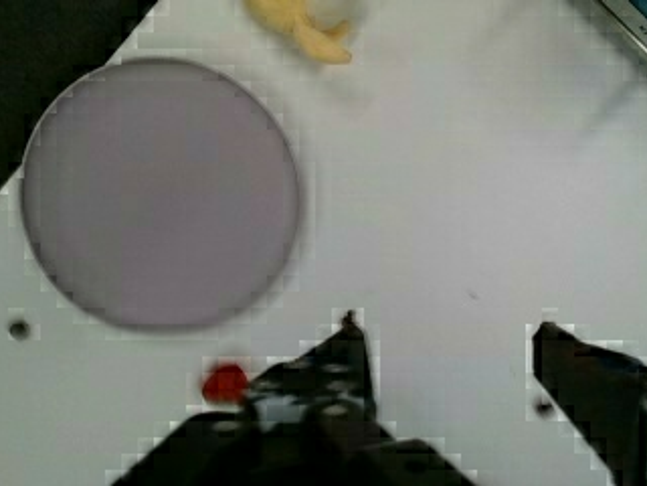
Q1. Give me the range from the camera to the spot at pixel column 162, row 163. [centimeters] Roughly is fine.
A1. 52

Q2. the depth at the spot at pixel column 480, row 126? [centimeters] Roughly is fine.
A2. 54

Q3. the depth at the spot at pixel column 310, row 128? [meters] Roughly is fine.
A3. 0.53

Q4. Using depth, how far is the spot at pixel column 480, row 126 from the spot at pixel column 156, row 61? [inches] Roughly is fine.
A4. 11

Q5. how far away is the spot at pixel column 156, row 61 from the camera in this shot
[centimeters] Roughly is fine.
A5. 52

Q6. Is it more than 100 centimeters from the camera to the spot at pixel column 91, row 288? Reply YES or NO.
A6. NO

